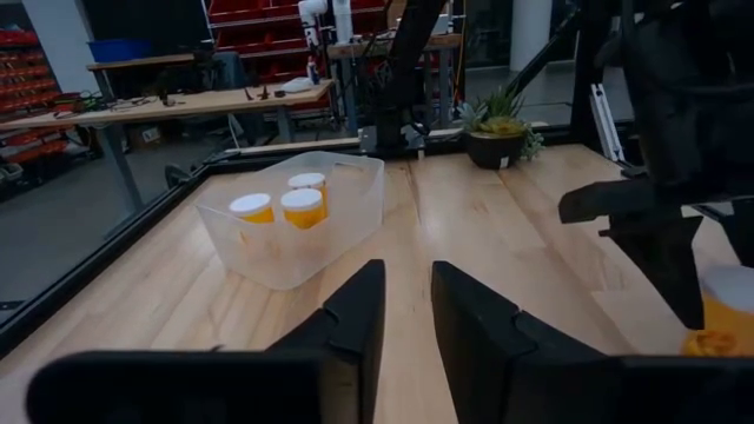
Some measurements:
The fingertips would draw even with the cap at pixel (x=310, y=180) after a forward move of 36 cm.
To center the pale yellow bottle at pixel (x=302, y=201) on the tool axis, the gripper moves 10 cm to the left and 7 cm down.
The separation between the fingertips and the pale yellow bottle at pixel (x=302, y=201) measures 32 cm.
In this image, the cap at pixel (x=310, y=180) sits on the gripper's left.
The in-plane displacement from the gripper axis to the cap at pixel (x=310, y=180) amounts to 10 cm to the left and 6 cm down.
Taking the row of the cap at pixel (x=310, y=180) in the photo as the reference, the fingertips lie below it.
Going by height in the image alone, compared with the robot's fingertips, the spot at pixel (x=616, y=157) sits higher.
